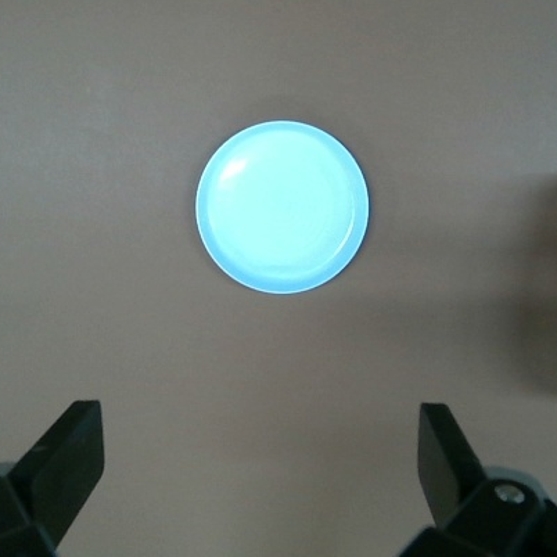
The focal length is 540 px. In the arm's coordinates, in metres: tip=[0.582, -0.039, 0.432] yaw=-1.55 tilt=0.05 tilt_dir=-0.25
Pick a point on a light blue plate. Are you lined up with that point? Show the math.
Light blue plate: at (281, 190)
Spot straight below the gripper: (280, 269)
Gap right in the image ≈ 0.003 m
Gap up in the image ≈ 0.087 m
Image right, in the arm's axes = (cos(yaw), sin(yaw)) = (cos(-1.55), sin(-1.55)) = (0.021, -1.000)
Image up, in the arm's axes = (-sin(yaw), cos(yaw)) = (1.000, 0.021)
Move = gap right × image right + gap up × image up = 0.003 × (0.021, -1.000) + 0.087 × (1.000, 0.021) = (0.087, -0.001) m
New position = tip + move = (0.582, -0.039) + (0.087, -0.001) = (0.669, -0.040) m
Distance to move = √(0.087² + (-0.001)²) = 0.087 m
Lined up (within 0.02 m)? 0.087 ≥ 0.02, so no
